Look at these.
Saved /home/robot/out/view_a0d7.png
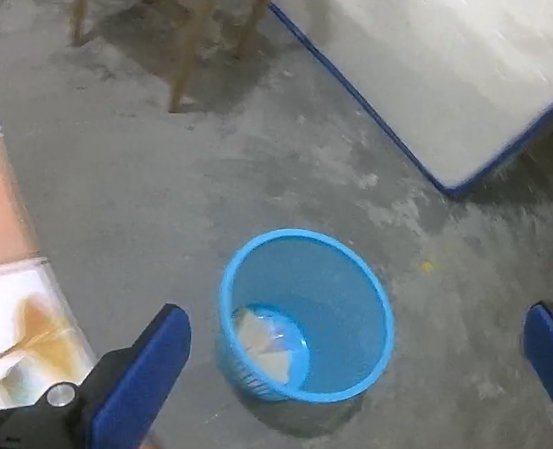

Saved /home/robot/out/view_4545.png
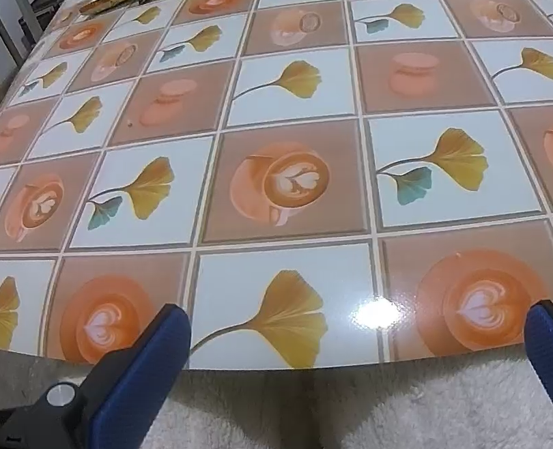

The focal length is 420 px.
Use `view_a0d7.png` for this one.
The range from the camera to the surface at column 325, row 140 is 43.0 inches.
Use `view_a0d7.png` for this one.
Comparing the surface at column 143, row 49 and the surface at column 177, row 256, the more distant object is the surface at column 143, row 49.
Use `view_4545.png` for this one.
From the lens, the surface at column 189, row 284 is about 8.9 inches away.
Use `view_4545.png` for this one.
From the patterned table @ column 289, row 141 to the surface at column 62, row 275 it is 6.9 inches.
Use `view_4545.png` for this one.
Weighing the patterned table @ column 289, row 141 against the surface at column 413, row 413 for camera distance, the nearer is the surface at column 413, row 413.
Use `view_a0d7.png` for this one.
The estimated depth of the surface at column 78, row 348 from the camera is 8.3 inches.
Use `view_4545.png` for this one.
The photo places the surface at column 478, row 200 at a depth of 8.5 inches.
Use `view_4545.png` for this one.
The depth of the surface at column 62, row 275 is 9.7 inches.
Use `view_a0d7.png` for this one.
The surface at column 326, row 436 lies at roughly 26.6 inches from the camera.
